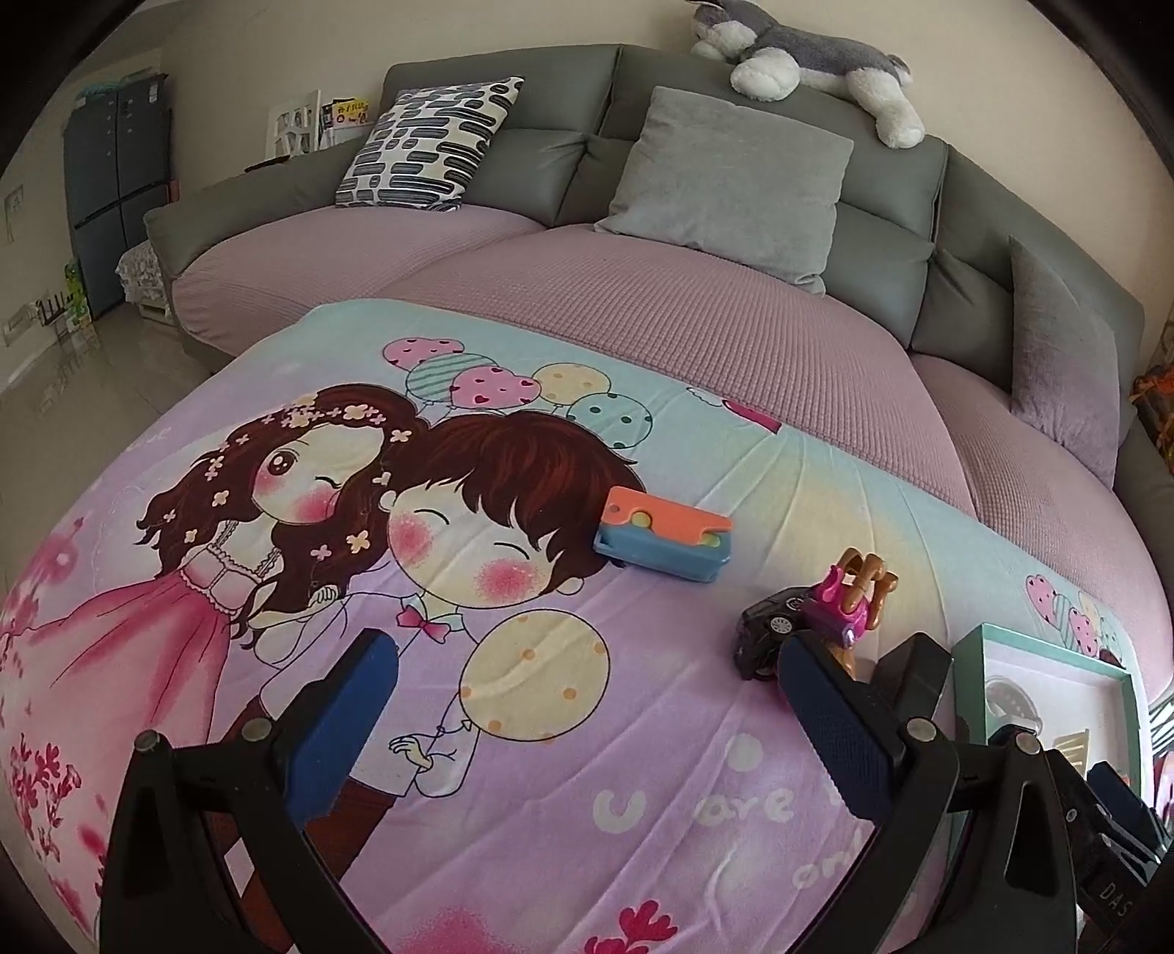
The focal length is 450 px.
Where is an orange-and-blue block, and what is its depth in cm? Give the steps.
Pixel: (665, 534)
Endpoints: (601, 518), (729, 555)
Span in pixels = √((729 − 601)² + (555 − 518)²) = 133 px
Physical span ≈ 6.7 cm
Distance from the camera = focal length × physical span / span in pixels = 450 × 6.7 / 133 = 22.7 cm
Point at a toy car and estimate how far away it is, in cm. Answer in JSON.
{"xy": [771, 635], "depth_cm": 17.7}
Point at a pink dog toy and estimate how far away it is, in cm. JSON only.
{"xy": [852, 599], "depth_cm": 15.8}
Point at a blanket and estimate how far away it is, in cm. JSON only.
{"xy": [558, 823], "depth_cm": 14.2}
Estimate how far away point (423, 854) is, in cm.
12.3
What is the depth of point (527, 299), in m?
0.449
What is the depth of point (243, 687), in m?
0.149
